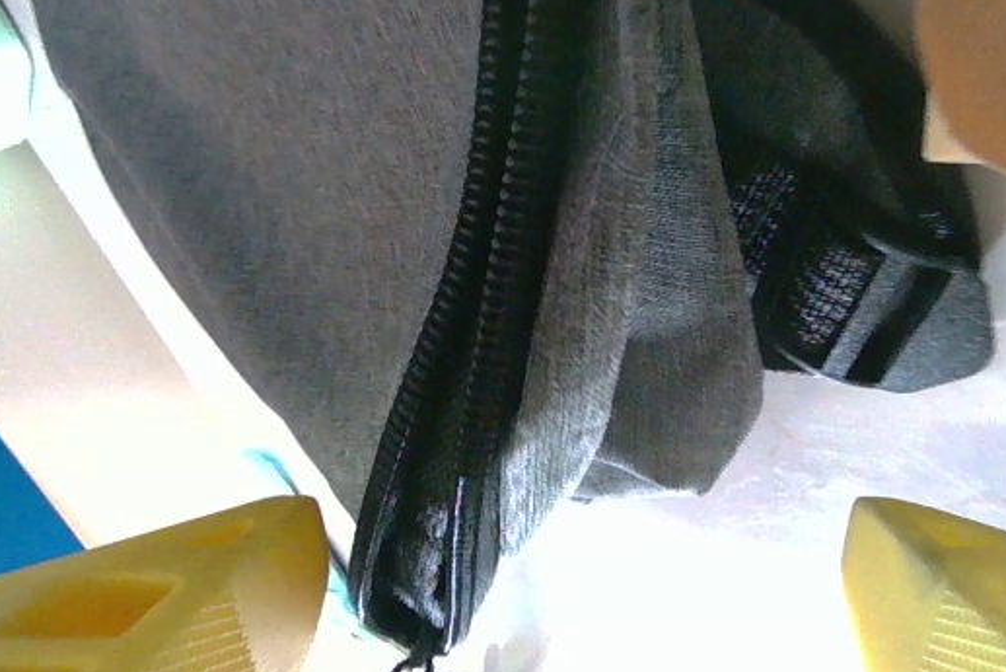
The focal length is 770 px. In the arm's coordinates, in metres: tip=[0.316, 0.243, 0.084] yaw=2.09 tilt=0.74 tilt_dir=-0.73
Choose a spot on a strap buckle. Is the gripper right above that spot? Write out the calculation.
Strap buckle: pixel (862, 320)
Going straight down, the gripper lands at: (815, 298)
Gap right in the picture ≈ 0.009 m
Gap up in the picture ≈ 0.000 m
Picture right, in the arm's axes = (cos(yaw), sin(yaw)) = (cos(2.09), sin(2.09)) = (-0.496, 0.868)
Picture up, in the arm's axes = (-sin(yaw), cos(yaw)) = (-0.868, -0.496)
Move = gap right × picture right + gap up × picture up = 0.009 × (-0.496, 0.868) + 0.000 × (-0.868, -0.496) = (-0.004, 0.008) m
New position = tip + move = (0.316, 0.243) + (-0.004, 0.008) = (0.312, 0.251) m
Distance to move = √((-0.004)² + 0.008²) = 0.009 m
Lined up (within 0.02 m)? 0.009 < 0.02, so yes
